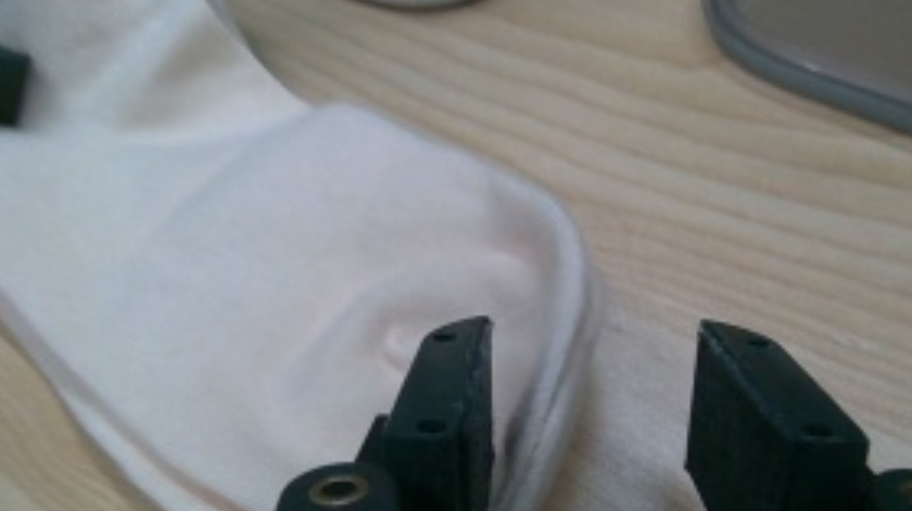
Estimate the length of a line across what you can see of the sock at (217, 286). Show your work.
Physical span ≈ 8.0 cm
Opposite edges: (109, 456), (334, 105)
Apparent span = √((334 − 109)² + (456 − 105)²) = 417 px
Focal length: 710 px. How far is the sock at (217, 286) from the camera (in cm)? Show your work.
Depth = focal length × physical span / apparent span = 710 × 8.0 / 417 = 13.6 cm
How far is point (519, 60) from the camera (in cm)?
18.1
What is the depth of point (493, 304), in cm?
11.4
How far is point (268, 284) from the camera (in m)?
0.126
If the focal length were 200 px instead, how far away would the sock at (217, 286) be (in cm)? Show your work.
Depth = focal length × physical span / apparent span = 200 × 8.0 / 417 = 3.8 cm
